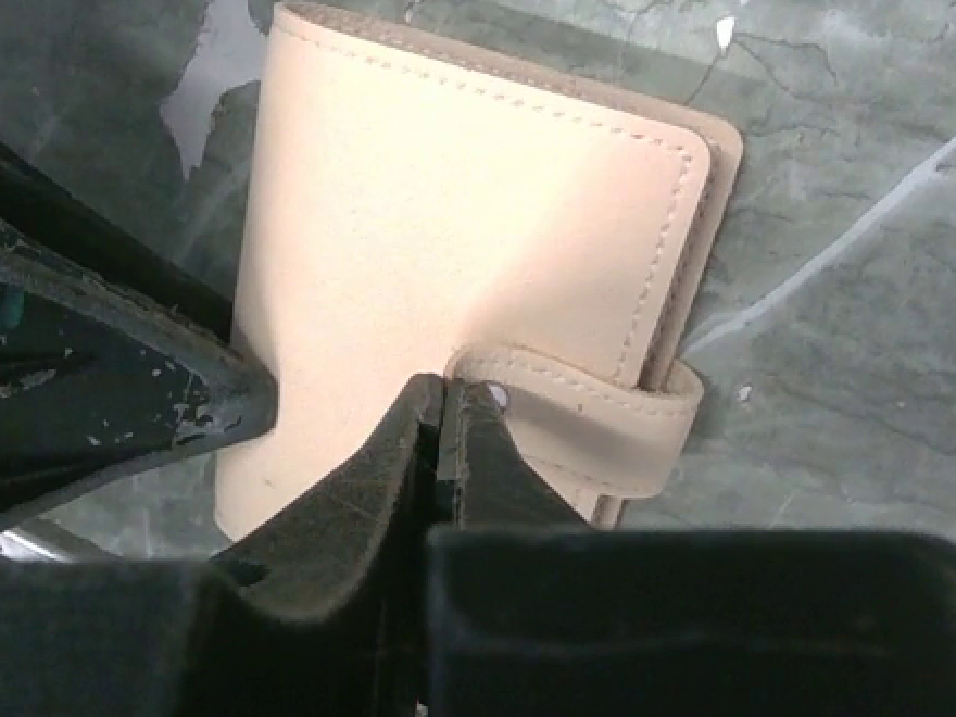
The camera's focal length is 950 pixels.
Operator: What's the approach-axis offset to the beige cover at 487,198 from the fingertips in millimeters?
Robot: Close to 24 millimetres.
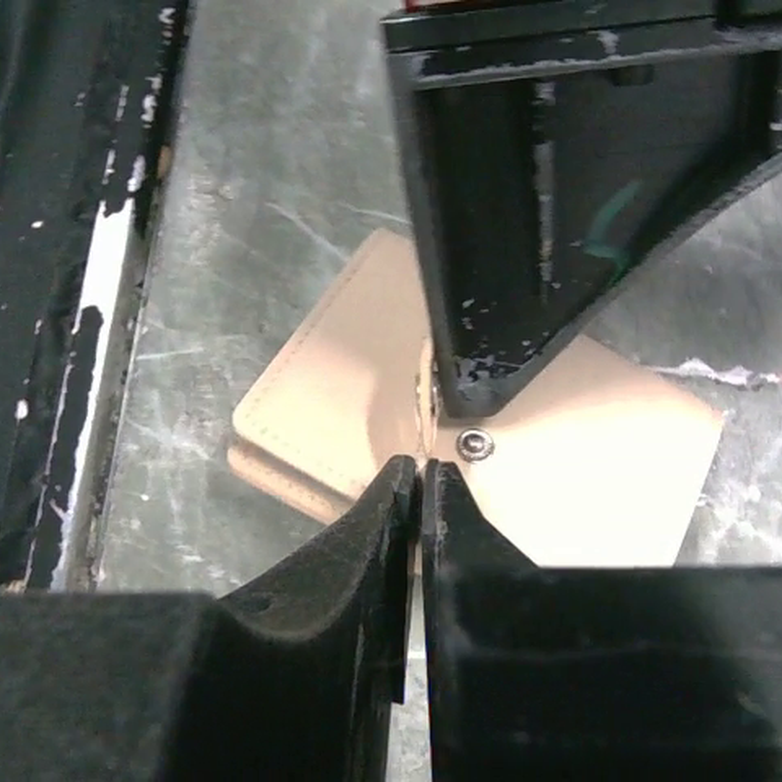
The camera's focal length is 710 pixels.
Operator: What's the approach-axis offset to the beige cover at 584,484 from the fingertips in millimeters?
Robot: Close to 9 millimetres.
